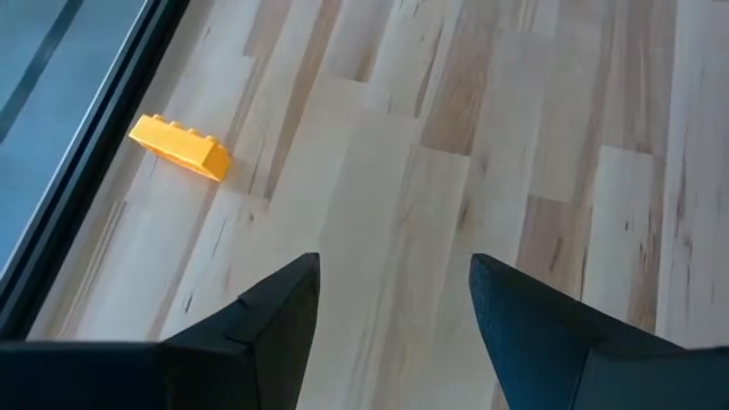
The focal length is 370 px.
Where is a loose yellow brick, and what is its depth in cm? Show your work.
Position in the image: (181, 148)
Edge pixels: (135, 125), (230, 166)
Span in pixels = sqrt((230 - 135)^2 + (166 - 125)^2) = 103 px
Real span ≈ 7.2 cm
Distance from the camera = focal length * real span / span in pixels = 370 * 7.2 / 103 = 25.9 cm
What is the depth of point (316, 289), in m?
0.10
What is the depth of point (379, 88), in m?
0.29
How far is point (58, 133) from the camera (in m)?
1.38
